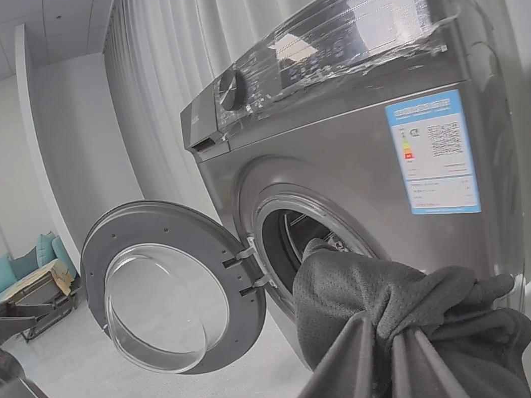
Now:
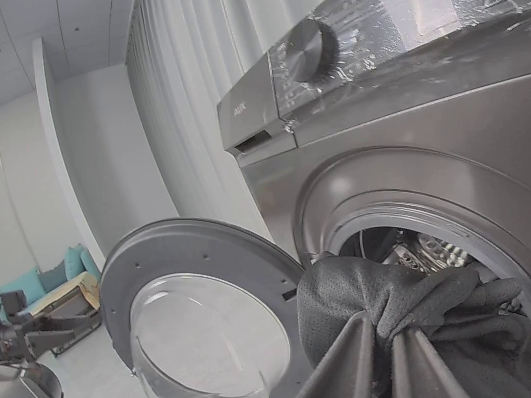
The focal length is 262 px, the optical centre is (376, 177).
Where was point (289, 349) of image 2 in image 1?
[229, 311]
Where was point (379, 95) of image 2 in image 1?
[269, 122]
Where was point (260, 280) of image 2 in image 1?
[207, 250]
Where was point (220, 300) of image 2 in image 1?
[176, 265]
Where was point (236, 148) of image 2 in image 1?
[193, 148]
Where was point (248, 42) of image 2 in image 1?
[218, 45]
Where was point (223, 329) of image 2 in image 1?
[177, 290]
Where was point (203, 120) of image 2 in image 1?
[175, 114]
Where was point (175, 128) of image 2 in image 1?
[148, 119]
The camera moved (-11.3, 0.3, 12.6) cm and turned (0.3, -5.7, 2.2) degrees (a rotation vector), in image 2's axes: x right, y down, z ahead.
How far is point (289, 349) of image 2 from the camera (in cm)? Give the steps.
Same point in image 1: (229, 311)
Lens distortion: too large to triangulate
Estimated depth ≈ 41.1 cm
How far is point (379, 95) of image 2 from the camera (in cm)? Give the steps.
Same point in image 1: (269, 122)
Lens distortion: too large to triangulate
Estimated depth ≈ 21.2 cm
